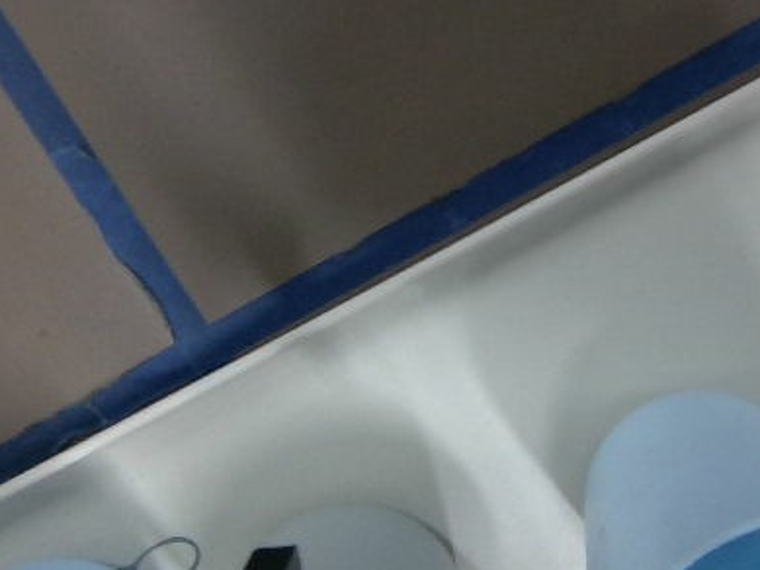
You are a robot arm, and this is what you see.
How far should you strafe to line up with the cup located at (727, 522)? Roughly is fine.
right: 3 centimetres
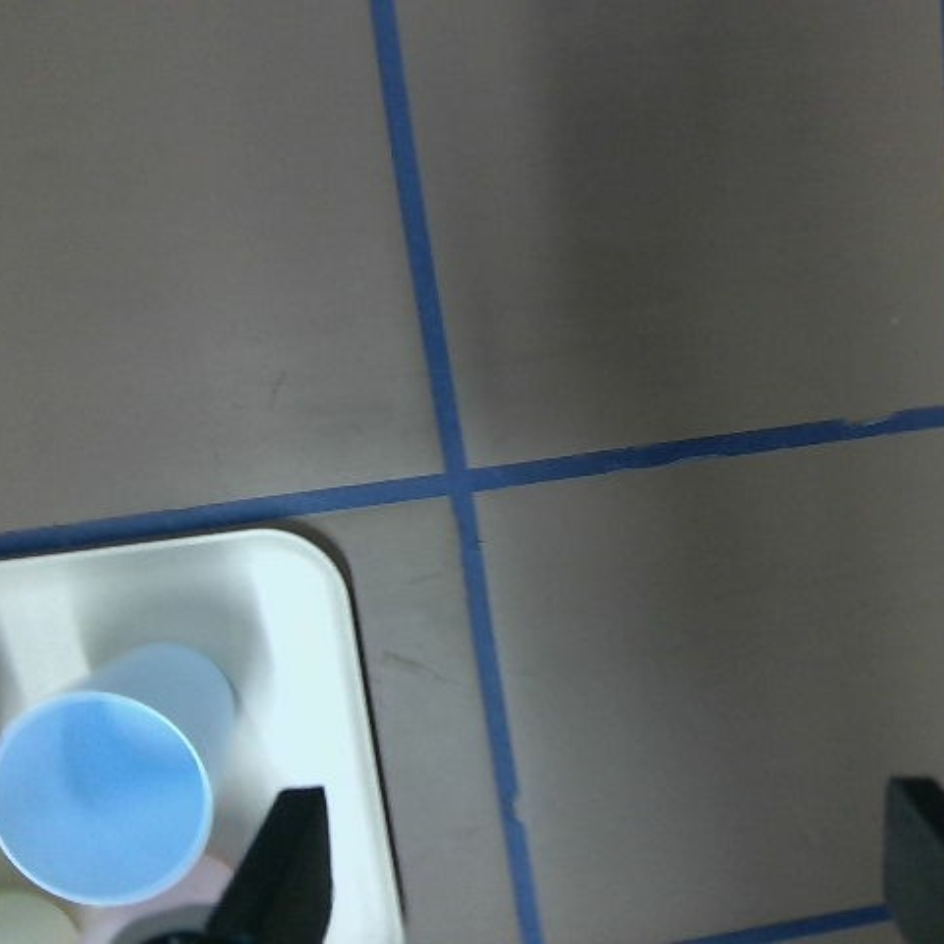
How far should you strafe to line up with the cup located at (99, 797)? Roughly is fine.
left: 19 centimetres
